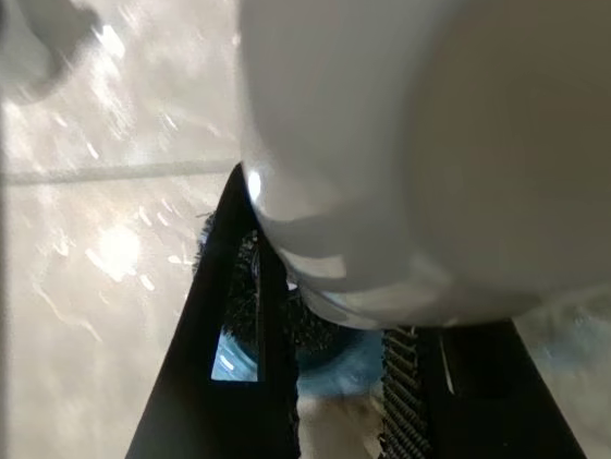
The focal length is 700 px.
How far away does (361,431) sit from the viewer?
531 millimetres

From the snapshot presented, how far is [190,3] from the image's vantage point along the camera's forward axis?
21.78 inches

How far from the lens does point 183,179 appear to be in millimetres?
548

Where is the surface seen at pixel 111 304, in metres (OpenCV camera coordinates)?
(-0.152, 0.058, 0.544)

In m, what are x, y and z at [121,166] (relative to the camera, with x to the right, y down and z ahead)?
(-0.146, -0.051, 0.547)

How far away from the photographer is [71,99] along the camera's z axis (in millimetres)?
545

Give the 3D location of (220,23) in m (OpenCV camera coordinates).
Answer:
(-0.068, -0.164, 0.552)

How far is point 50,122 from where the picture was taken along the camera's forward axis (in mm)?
543

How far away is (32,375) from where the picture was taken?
0.536 m

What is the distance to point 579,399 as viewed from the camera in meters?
0.543

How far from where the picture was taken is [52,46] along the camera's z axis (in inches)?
21.39

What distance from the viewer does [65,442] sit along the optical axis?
53.8cm
